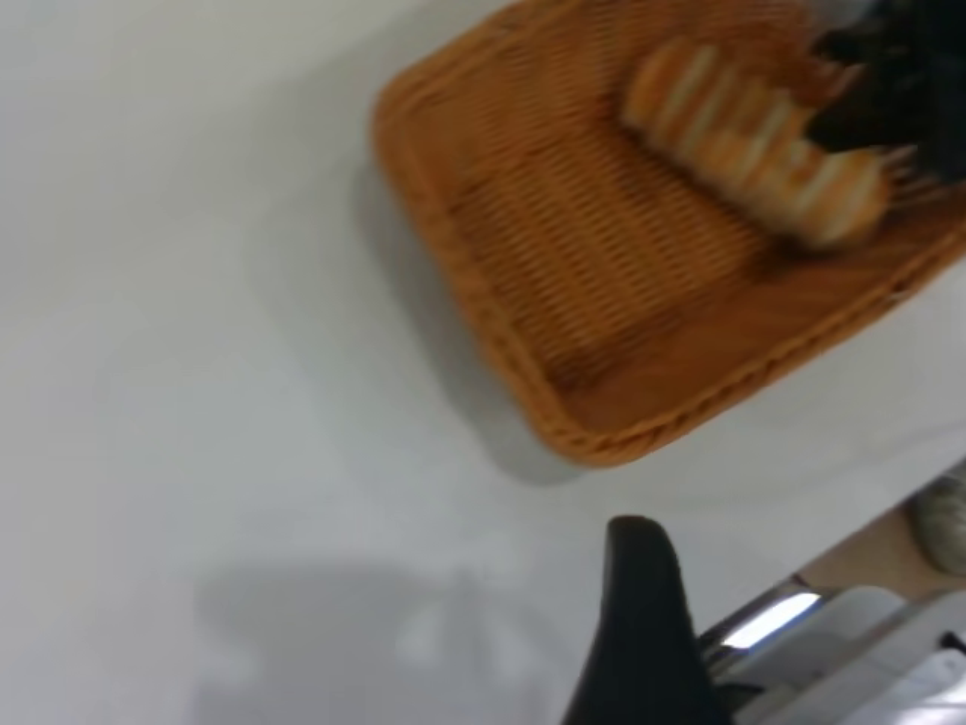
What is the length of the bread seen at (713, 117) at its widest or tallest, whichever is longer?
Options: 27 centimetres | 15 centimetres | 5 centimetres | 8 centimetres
15 centimetres
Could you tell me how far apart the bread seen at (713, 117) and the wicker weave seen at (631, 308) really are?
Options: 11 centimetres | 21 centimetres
11 centimetres
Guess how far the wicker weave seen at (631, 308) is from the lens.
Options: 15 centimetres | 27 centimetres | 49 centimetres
49 centimetres
